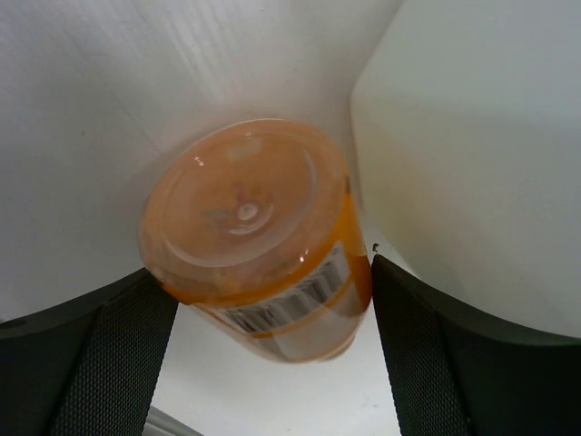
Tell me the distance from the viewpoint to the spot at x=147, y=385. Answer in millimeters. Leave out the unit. 117
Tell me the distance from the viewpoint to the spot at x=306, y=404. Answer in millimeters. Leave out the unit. 254
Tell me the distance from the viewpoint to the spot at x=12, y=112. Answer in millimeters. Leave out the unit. 107
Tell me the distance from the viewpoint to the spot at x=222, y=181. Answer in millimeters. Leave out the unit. 115
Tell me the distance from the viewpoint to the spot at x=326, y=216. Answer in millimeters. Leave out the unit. 95
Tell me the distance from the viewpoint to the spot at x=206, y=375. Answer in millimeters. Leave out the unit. 199
